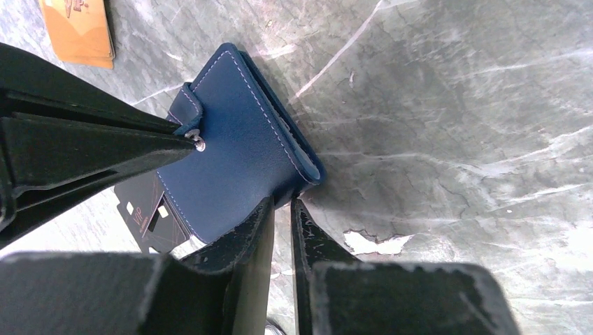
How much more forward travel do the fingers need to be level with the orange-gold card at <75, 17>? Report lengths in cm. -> approx. 13.2 cm
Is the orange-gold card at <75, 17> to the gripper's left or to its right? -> left
